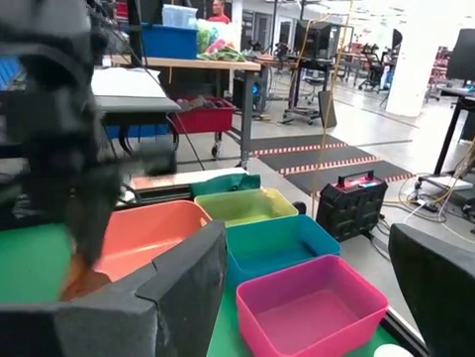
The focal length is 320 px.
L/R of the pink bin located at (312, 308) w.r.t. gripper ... right
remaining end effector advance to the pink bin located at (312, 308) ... 12.2 in
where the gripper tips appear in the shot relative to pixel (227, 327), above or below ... above
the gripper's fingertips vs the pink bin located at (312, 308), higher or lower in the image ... higher
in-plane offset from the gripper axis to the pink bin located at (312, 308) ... right 1.5 in; down 12.5 in
